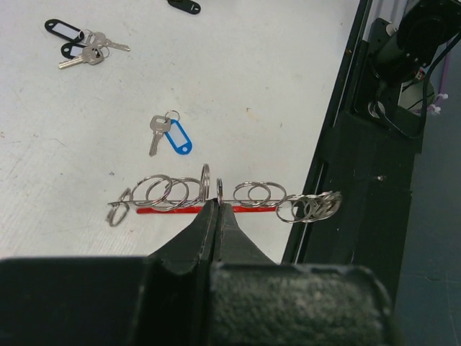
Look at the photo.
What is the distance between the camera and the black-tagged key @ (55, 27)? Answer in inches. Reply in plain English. The distance between the lens and the black-tagged key @ (55, 27) is 14in.
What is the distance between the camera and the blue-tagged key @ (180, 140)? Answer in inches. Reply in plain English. The distance between the lens and the blue-tagged key @ (180, 140) is 14in.
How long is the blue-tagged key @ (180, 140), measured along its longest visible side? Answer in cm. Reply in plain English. The length of the blue-tagged key @ (180, 140) is about 4cm.
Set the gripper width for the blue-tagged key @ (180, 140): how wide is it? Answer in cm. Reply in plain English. The real-world width of the blue-tagged key @ (180, 140) is close to 2cm.
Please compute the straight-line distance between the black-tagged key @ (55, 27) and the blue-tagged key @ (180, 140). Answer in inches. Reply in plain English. The real-world distance between the black-tagged key @ (55, 27) and the blue-tagged key @ (180, 140) is approximately 8in.
